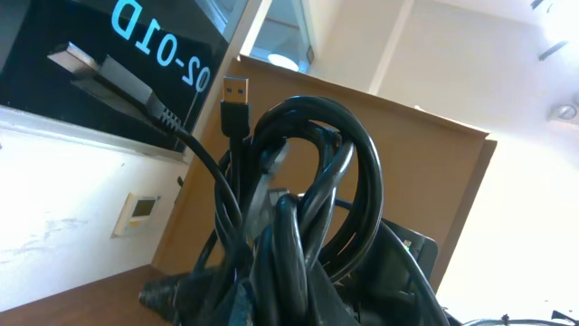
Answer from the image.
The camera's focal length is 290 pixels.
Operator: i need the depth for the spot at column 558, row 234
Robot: Around 2068 mm.
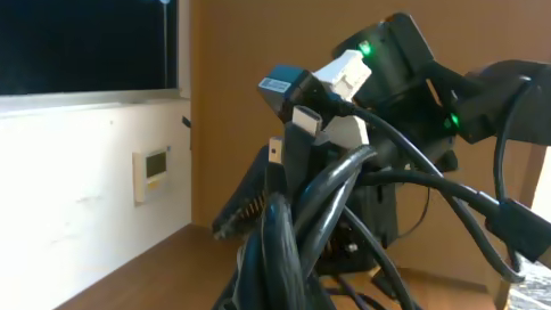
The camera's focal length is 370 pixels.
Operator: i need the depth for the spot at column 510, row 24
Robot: Around 726 mm.
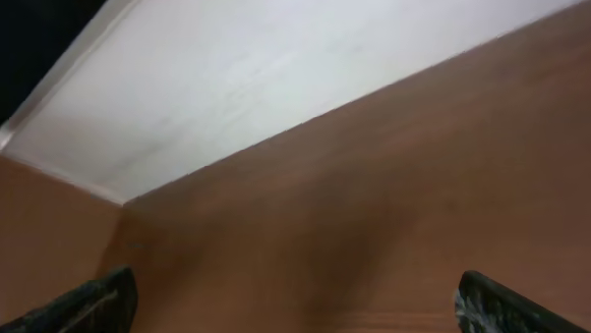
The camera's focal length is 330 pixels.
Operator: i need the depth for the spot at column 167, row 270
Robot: Around 770 mm.
